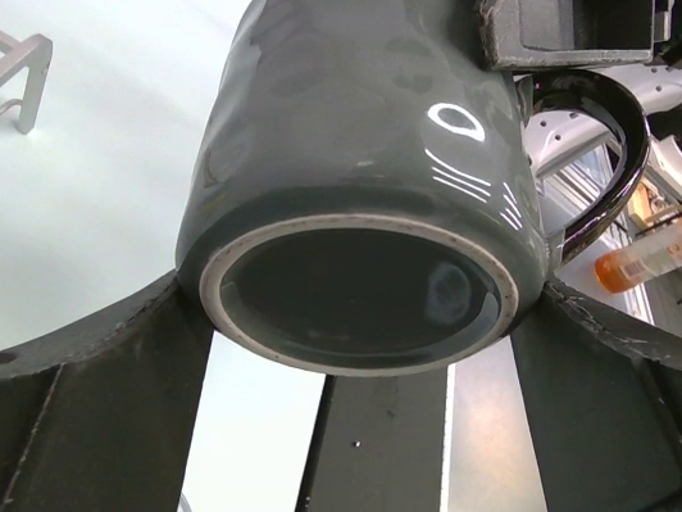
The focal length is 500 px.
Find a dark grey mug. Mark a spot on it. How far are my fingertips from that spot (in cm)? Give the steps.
Where the fingertips would meet: pixel (363, 267), depth ≈ 14.9 cm
Dark grey mug: pixel (307, 207), depth ≈ 9.0 cm
Ahead = object depth - fingertip depth = 9.0 - 14.9 = -5.9 cm
Right of the fingertips ≈ -0.9 cm
Down from the fingertips ≈ -1.8 cm
Straight-line distance = sqrt(ahead^2 + right^2 + down^2) = sqrt((-5.9)^2 + (-0.9)^2 + (-1.8)^2) = 6.2 cm
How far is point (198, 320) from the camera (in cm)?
12.5
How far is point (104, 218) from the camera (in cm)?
35.3
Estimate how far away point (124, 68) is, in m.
0.429
